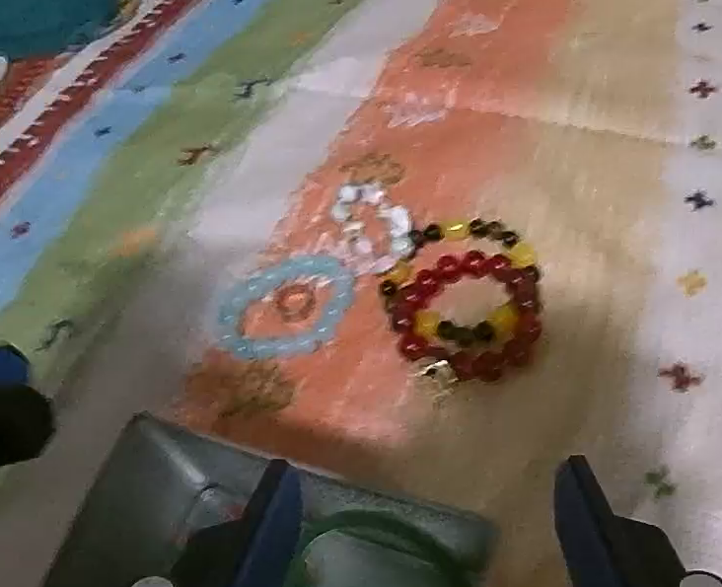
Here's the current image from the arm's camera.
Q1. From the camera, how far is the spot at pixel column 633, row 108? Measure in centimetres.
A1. 36.2 cm

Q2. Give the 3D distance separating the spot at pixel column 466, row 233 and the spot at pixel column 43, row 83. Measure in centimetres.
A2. 54.3 cm

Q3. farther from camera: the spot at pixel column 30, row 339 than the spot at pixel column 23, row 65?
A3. no

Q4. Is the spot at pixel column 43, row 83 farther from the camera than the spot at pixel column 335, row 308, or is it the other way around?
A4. the spot at pixel column 43, row 83

